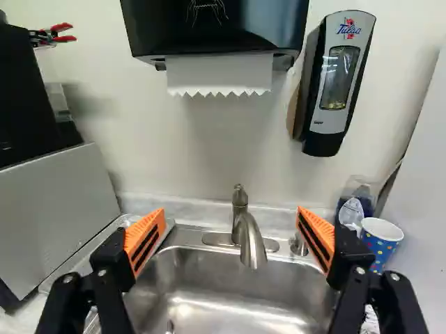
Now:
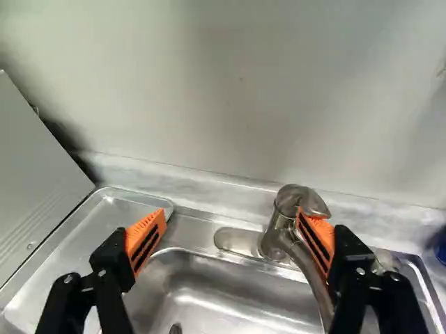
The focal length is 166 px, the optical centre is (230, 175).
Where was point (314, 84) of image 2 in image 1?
[245, 148]
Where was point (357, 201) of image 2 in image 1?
[285, 207]
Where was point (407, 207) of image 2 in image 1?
[313, 208]
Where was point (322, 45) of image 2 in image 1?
[244, 135]
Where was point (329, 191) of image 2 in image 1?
[270, 203]
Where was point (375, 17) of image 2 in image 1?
[260, 125]
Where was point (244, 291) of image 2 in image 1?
[224, 283]
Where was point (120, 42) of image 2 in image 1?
[162, 133]
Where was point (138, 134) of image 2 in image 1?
[159, 176]
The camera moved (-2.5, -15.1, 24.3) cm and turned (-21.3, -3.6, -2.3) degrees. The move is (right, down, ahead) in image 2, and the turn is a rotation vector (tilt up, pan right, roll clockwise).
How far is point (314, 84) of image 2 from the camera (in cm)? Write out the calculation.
Same point in image 1: (245, 148)
Lens distortion: small
Corrected for the turn = (245, 148) rotated by (21.3, 3.6, 2.3) degrees = (261, 77)
Parallax in x = 261 - 314 = -53 px
Pixels from centre = 261 - 230 = 31 px
Depth = (focal length * move right - pixels from centre * move ahead) / parallax = (166 * (-2.5) - 31 * 24.3) / (-53) = (-415 - 753.3) / (-53) = -1168.3 / (-53) = 22.0 cm
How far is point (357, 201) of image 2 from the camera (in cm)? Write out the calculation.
Same point in image 1: (285, 207)
Lens distortion: small
Corrected for the turn = (285, 207) rotated by (21.3, 3.6, 2.3) degrees = (297, 147)
Parallax in x = 297 - 357 = -60 px
Pixels from centre = 297 - 230 = 67 px
Depth = (focal length * move right - pixels from centre * move ahead) / parallax = (166 * (-2.5) - 67 * 24.3) / (-60) = (-415 - 1628.1) / (-60) = -2043.1 / (-60) = 34.1 cm
